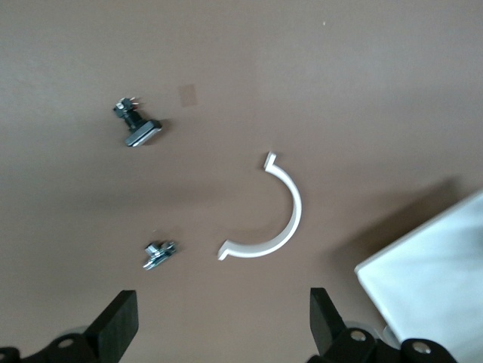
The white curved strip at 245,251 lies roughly 332 mm from the fingertips.
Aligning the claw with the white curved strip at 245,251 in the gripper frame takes 13 mm to the right and 78 mm down.
